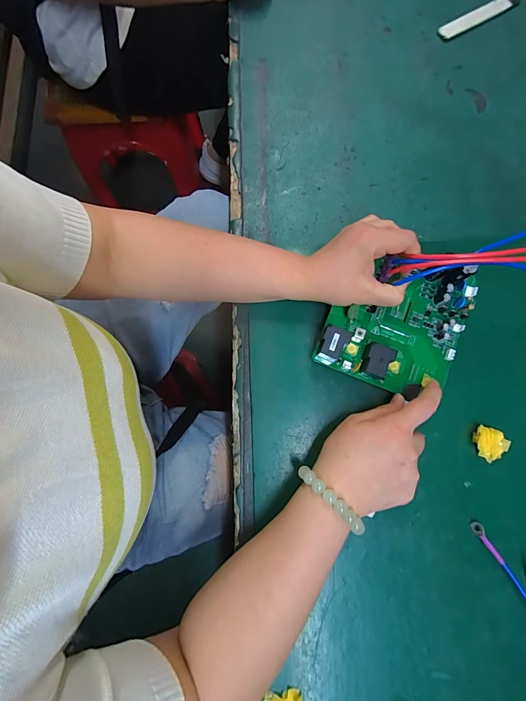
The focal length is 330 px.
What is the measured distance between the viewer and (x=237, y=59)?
0.46 meters

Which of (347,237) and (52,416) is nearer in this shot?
(52,416)

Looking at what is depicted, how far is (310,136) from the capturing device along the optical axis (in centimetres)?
43.6

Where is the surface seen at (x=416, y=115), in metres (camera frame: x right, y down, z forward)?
(0.204, -0.312, 0.445)

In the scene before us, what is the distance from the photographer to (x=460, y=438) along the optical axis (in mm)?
360

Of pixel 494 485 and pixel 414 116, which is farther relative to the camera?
pixel 414 116

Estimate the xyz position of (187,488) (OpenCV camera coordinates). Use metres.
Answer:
(-0.107, 0.195, 0.471)

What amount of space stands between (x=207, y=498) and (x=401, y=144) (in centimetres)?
54.4

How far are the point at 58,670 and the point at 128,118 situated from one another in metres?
0.88

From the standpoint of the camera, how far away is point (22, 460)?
191 millimetres

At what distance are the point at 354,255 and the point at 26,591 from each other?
33.7 centimetres

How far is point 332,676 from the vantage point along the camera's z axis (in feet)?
1.02

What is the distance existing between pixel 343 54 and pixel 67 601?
2.135 feet

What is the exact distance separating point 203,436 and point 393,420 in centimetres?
30.6

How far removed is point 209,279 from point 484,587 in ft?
1.34

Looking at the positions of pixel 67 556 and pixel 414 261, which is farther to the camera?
pixel 414 261

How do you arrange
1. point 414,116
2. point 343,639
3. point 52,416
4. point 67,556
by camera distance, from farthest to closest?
point 414,116, point 343,639, point 52,416, point 67,556

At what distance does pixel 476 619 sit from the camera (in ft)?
1.06

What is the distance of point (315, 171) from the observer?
42.3cm

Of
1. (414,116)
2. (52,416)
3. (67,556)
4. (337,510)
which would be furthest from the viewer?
(414,116)

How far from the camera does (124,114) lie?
0.70 meters

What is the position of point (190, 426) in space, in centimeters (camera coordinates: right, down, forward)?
(-11.4, 12.1, 52.3)

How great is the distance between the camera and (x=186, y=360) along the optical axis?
1.01 m
